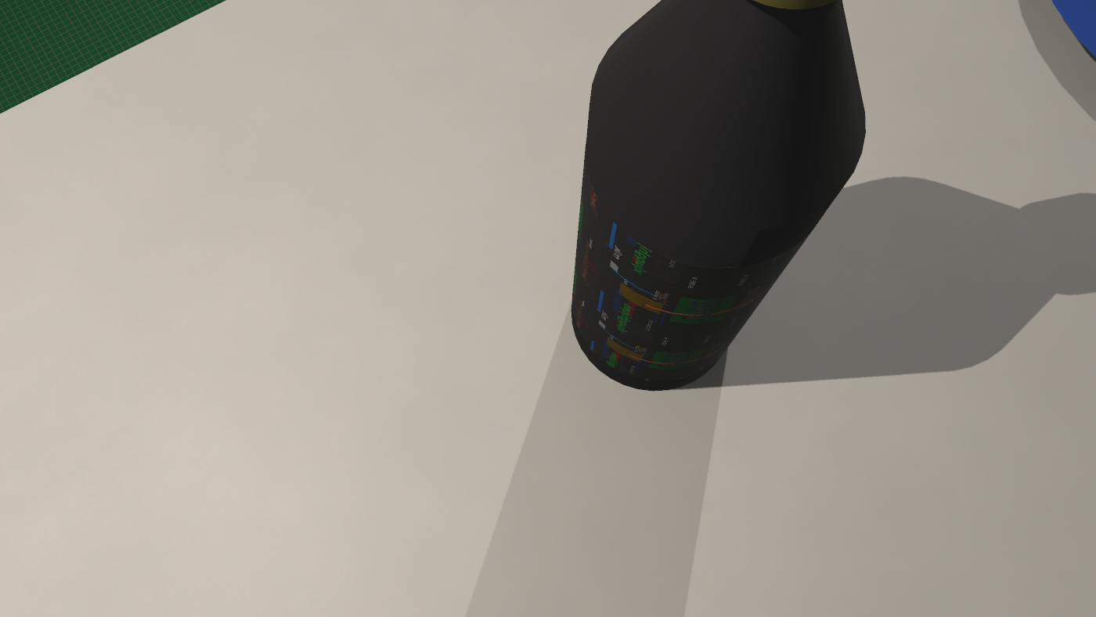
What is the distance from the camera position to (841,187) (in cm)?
18.3

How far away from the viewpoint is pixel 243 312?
1.079ft

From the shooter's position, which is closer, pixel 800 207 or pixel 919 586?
pixel 800 207

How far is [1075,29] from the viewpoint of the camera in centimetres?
36.3

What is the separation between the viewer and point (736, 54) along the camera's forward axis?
0.15 meters

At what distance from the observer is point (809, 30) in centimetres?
14.9

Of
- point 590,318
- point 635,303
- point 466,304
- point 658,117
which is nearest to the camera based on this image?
point 658,117

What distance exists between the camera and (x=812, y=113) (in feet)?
0.53

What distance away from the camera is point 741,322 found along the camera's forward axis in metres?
0.26

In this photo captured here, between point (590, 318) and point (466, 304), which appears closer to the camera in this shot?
point (590, 318)

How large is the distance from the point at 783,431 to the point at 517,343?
4.54 inches

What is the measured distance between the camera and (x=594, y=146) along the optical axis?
0.19 metres

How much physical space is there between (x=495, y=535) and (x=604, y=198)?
0.508 feet

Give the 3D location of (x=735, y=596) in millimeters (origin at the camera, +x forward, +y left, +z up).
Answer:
(289, -71, -109)

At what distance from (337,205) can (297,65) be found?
0.270ft

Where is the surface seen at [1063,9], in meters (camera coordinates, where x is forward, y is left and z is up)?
(0.368, -0.248, 0.144)

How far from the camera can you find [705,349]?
270mm

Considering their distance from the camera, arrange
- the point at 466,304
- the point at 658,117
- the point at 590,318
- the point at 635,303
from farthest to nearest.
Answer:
the point at 466,304 → the point at 590,318 → the point at 635,303 → the point at 658,117

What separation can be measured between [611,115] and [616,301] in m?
0.08

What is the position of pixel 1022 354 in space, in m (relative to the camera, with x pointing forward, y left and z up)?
(0.323, -0.200, -0.019)

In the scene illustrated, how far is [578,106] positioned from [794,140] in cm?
21.4

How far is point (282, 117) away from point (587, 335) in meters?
0.19

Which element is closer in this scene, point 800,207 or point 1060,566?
point 800,207
